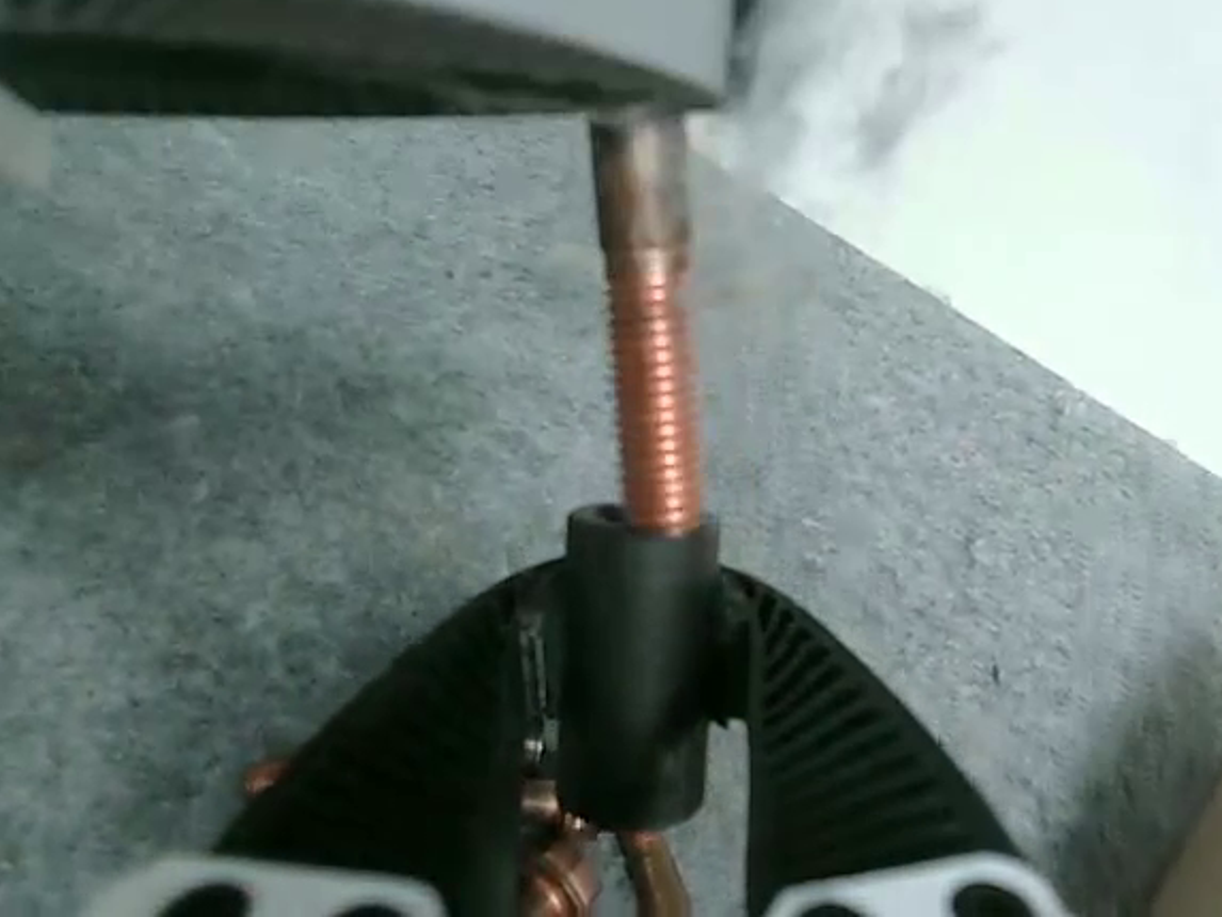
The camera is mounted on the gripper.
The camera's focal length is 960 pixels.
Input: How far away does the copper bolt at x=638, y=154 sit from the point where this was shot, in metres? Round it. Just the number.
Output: 0.10
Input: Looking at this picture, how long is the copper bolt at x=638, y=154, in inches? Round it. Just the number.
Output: 2
